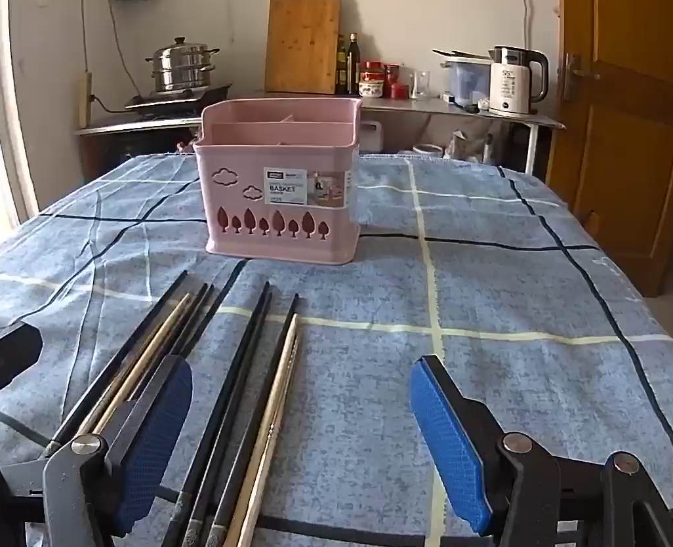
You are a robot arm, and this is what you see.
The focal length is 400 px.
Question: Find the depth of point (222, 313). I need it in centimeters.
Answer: It's about 30.2 centimeters away.

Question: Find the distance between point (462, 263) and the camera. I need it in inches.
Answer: Point (462, 263) sits about 14.6 inches away.

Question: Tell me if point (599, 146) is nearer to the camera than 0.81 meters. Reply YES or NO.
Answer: NO

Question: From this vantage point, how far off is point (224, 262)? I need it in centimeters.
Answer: Roughly 36.7 centimeters.

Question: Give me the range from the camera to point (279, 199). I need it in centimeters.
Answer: It's about 35.3 centimeters away.

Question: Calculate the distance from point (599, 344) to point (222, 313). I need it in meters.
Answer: 0.298 meters

